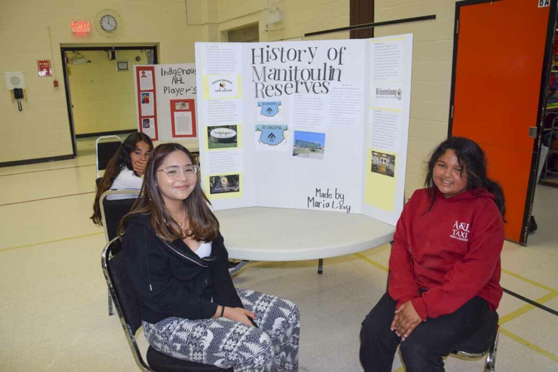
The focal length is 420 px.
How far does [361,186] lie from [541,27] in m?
2.38

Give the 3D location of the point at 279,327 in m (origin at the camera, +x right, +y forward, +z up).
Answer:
(0.00, 1.68, -0.56)

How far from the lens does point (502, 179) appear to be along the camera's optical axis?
382 cm

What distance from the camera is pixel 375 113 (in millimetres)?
1964

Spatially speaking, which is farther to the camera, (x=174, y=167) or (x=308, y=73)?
(x=308, y=73)

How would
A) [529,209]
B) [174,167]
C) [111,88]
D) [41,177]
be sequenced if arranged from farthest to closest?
[111,88] > [41,177] > [529,209] > [174,167]

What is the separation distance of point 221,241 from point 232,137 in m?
0.65

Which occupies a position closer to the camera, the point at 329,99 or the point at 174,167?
the point at 174,167

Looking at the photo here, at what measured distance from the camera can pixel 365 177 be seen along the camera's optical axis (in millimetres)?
2068

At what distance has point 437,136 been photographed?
14.5ft

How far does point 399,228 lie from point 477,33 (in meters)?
2.79

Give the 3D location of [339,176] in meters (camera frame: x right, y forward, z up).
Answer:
(0.30, 2.12, 0.05)

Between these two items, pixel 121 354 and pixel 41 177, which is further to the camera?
pixel 41 177

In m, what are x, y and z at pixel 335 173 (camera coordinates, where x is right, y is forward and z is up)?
(0.28, 2.13, 0.06)

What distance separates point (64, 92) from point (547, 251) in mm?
7883

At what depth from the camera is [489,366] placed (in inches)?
62.9

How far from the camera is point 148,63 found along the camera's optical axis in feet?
30.6

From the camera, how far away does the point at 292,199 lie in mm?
2238

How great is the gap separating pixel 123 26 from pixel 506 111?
23.2 ft

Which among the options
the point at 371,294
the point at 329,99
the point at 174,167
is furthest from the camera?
the point at 371,294

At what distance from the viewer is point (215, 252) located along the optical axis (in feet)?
5.55

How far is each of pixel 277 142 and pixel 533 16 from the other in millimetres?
2568

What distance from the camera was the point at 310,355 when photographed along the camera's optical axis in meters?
2.22
